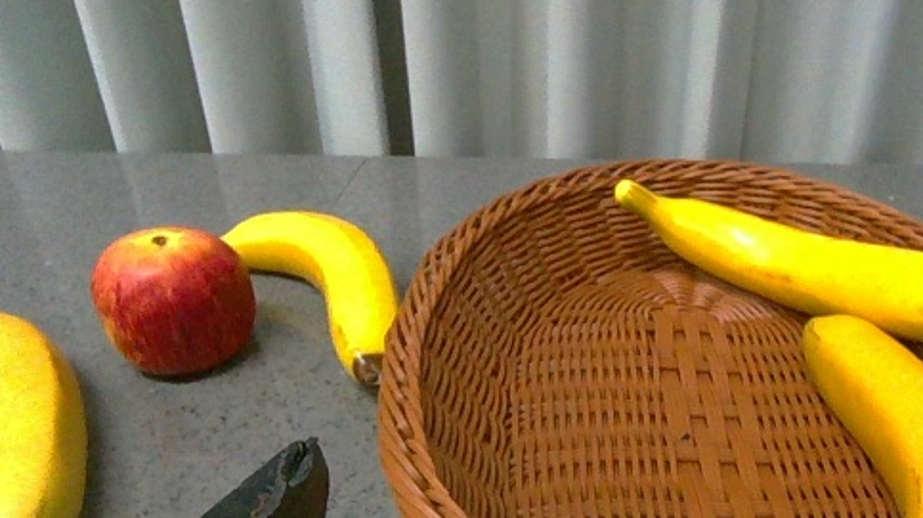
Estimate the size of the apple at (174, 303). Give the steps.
Real span ~ 7.2 cm
Edges: (156, 228), (192, 372)
Span in pixels = sqrt((192 - 156)**2 + (372 - 228)**2) = 148 px
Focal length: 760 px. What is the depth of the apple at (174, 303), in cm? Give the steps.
Distance = focal length * real span / span in pixels = 760 * 7.2 / 148 = 37.0 cm
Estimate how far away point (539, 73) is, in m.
0.646
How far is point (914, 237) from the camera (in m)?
0.368
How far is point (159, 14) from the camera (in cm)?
62.3
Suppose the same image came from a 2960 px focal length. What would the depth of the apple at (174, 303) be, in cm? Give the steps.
Distance = focal length * real span / span in pixels = 2960 * 7.2 / 148 = 144.0 cm
